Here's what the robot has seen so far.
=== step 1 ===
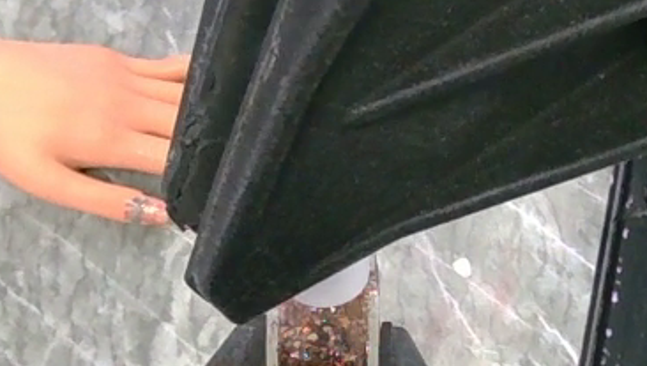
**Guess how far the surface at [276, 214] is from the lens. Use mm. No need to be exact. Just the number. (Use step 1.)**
102

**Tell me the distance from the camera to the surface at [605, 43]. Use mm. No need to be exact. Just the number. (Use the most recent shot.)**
107

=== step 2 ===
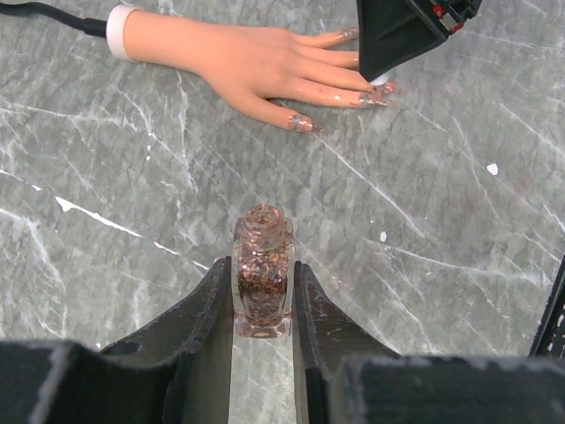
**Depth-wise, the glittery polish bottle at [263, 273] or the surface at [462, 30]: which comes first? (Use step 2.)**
glittery polish bottle at [263, 273]

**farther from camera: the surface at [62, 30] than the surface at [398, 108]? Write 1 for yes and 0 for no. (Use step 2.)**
1

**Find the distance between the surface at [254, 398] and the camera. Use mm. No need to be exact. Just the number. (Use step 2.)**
339

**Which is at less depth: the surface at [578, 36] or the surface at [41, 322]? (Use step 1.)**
surface at [578, 36]

